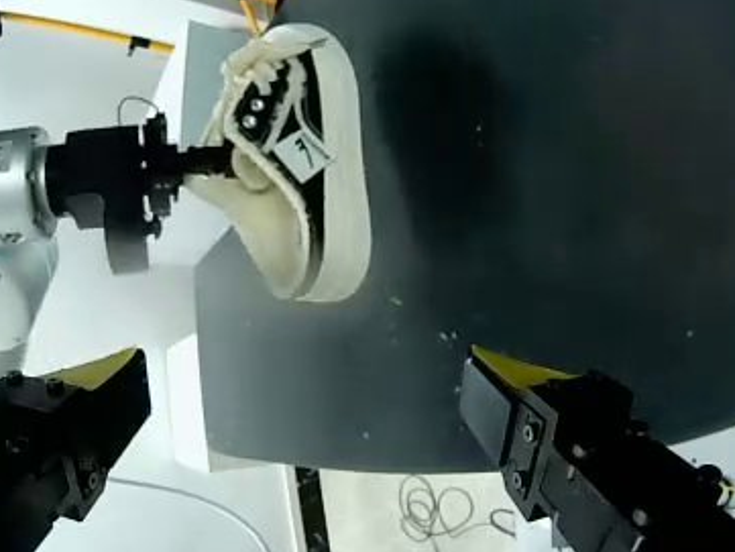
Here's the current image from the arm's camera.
Along the camera's viewing axis, point (298, 396) is 50.5cm out.
In camera coordinates, point (579, 163) has a depth of 24.6cm.
From the viewpoint of this photo, point (90, 161) is 25.8cm away.
Judging by eye, point (186, 487) is 143.2cm from the camera.
Comparing how far point (422, 410) and point (72, 82) are from the camera, the nearer is point (422, 410).
